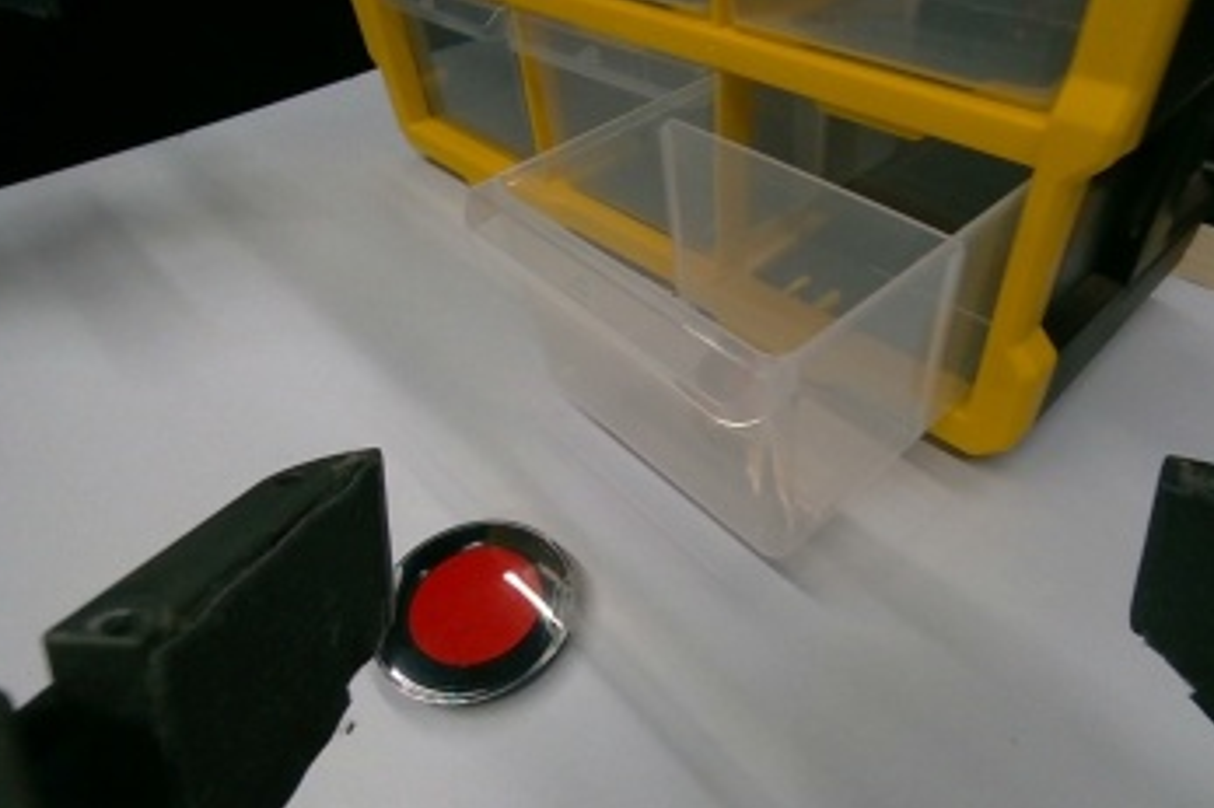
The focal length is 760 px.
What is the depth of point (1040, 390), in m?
0.241
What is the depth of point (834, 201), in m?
0.215
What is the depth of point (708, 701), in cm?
21.1
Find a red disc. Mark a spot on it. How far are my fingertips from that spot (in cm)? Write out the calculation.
Where the fingertips would meet: pixel (744, 460), depth ≈ 11.2 cm
Red disc: pixel (470, 613), depth ≈ 23.1 cm
Ahead = object depth - fingertip depth = 23.1 - 11.2 = 11.9 cm
Right of the fingertips ≈ -7.4 cm
Down from the fingertips ≈ 5.4 cm
Distance = √(ahead² + right² + down²) = √(11.9² + (-7.4)² + 5.4²) = 15.0 cm
